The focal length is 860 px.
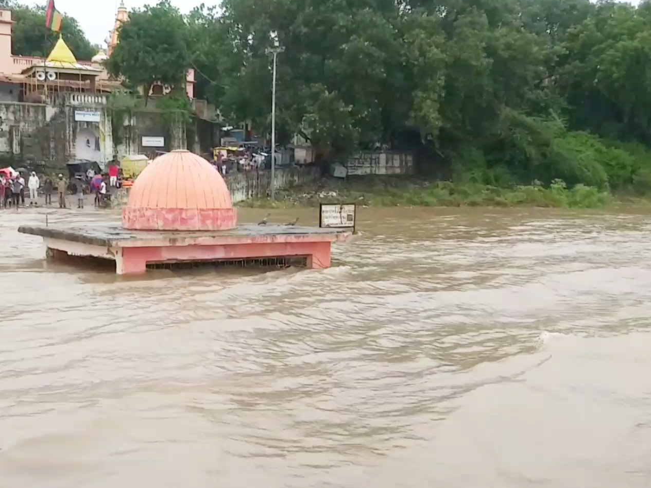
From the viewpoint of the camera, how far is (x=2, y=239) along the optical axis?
16558 mm

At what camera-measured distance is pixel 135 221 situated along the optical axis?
11858 mm

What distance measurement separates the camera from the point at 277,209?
2963 centimetres

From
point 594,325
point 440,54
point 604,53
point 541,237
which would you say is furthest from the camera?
point 604,53

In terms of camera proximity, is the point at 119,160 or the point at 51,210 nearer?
the point at 51,210

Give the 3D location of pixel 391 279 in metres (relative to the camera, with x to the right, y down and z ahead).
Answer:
(0.89, 0.48, 11.73)

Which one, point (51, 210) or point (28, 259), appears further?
point (51, 210)

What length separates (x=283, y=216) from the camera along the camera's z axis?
84.0ft

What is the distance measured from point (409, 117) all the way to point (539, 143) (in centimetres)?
963

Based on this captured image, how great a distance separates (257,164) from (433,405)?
3079 cm

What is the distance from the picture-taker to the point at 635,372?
677cm

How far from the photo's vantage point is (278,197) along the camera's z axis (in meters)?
32.5

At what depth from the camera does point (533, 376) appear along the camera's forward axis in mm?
6486

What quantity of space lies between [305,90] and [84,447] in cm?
2903

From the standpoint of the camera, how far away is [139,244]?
10.6m

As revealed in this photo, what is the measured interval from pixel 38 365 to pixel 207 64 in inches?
1581

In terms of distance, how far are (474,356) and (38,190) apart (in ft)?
88.3

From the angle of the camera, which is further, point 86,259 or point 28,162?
point 28,162

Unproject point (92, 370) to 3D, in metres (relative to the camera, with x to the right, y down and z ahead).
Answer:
(-1.71, 0.93, 6.26)

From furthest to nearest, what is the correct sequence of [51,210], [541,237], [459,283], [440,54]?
[440,54], [51,210], [541,237], [459,283]

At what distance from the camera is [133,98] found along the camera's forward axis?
1518 inches

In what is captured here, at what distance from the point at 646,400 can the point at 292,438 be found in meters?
2.60

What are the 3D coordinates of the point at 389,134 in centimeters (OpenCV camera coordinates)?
(287, -493, 3914)
